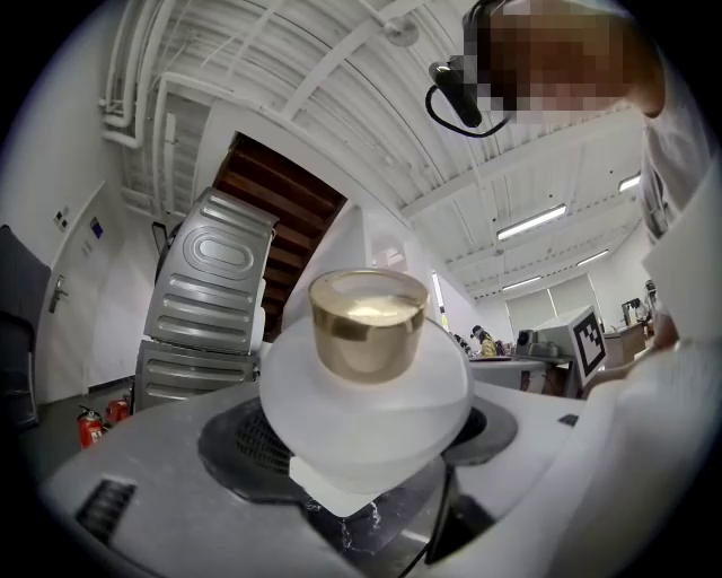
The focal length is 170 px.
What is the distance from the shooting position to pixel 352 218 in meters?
1.86

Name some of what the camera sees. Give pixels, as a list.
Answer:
- bottle (368,390)
- gold cap (368,321)

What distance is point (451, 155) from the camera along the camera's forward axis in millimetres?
1398

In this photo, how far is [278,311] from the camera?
2.35m

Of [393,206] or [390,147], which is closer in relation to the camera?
[390,147]

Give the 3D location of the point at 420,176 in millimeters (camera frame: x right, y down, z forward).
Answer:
(662, -1278, 1677)

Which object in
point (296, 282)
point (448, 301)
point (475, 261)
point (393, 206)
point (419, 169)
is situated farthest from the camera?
point (448, 301)

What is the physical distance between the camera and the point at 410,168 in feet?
5.20

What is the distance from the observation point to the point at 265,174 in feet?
4.30

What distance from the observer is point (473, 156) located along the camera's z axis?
48.38 inches

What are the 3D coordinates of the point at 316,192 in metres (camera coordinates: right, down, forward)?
(-0.487, -1.033, 1.647)

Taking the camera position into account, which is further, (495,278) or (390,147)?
(495,278)

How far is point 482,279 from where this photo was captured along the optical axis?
174.93 inches

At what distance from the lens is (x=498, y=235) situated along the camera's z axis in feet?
6.97

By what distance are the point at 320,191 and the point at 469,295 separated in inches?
224.95

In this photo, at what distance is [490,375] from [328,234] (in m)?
2.18

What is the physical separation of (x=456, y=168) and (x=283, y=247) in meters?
2.23

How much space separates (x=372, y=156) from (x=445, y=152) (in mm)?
761
